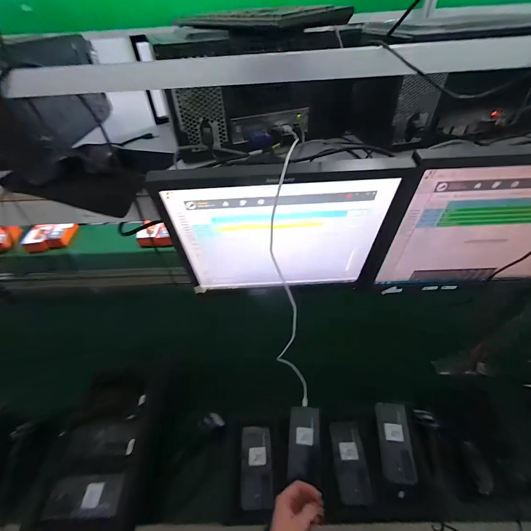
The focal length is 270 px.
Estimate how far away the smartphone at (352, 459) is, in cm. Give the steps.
Opposite edges: (342, 422), (359, 506)
Actual size across the line of sight ~ 20.6 cm
Size in pixels = sqrt((359 - 342)**2 + (506 - 422)**2) = 86 px
Depth = focal length * actual size / size in pixels = 270 * 20.6 / 86 = 64.7 cm
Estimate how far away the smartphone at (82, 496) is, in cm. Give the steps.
Opposite edges: (47, 499), (120, 495)
Actual size across the line of sight ~ 16.9 cm
Size in pixels = sqrt((120 - 47)**2 + (499 - 495)**2) = 73 px
Depth = focal length * actual size / size in pixels = 270 * 16.9 / 73 = 62.5 cm
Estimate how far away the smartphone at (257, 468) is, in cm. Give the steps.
Opposite edges: (257, 426), (257, 511)
Actual size across the line of sight ~ 20.7 cm
Size in pixels = 511 - 426 = 85 px
Depth = focal length * actual size / size in pixels = 270 * 20.7 / 85 = 65.8 cm
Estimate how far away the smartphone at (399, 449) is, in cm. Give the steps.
Opposite edges: (387, 403), (402, 485)
Actual size across the line of sight ~ 20.7 cm
Size in pixels = sqrt((402 - 387)**2 + (485 - 403)**2) = 83 px
Depth = focal length * actual size / size in pixels = 270 * 20.7 / 83 = 67.3 cm
